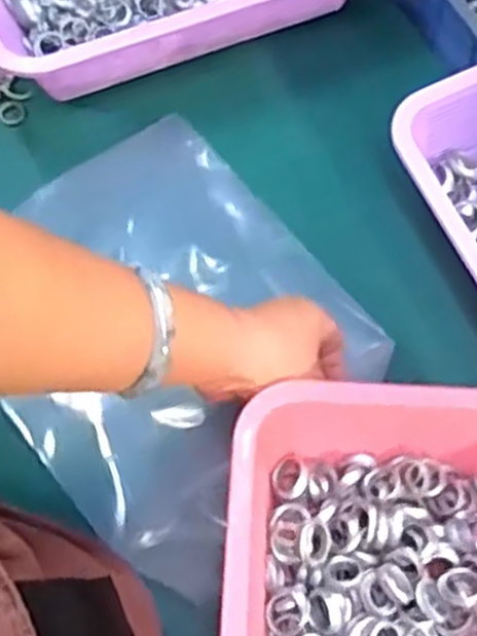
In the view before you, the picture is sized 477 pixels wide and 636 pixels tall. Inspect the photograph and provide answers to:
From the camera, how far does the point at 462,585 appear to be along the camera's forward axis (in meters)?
0.44

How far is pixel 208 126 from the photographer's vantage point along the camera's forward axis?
0.61m

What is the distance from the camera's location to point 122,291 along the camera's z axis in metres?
0.38

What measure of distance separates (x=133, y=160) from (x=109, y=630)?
1.066 feet

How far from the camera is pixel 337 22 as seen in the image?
632mm

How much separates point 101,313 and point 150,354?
0.115 feet

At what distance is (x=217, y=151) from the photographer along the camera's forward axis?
0.61 meters

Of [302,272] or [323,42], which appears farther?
[323,42]

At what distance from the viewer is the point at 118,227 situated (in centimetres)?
57.0

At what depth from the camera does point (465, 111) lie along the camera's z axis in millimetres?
548

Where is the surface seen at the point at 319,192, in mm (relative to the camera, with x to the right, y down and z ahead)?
(63, -97, 615)

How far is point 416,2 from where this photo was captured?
610mm

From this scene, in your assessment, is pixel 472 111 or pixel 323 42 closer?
pixel 472 111

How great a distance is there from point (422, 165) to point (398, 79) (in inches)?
4.47

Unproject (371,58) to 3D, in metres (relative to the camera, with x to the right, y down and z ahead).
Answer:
(0.105, -0.205, 0.621)

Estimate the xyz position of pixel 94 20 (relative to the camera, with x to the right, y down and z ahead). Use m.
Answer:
(-0.106, -0.221, 0.603)

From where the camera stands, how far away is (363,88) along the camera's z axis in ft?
2.01

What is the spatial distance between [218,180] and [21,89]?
0.16 m

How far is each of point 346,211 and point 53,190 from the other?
214 millimetres

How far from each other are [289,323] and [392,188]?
0.631ft
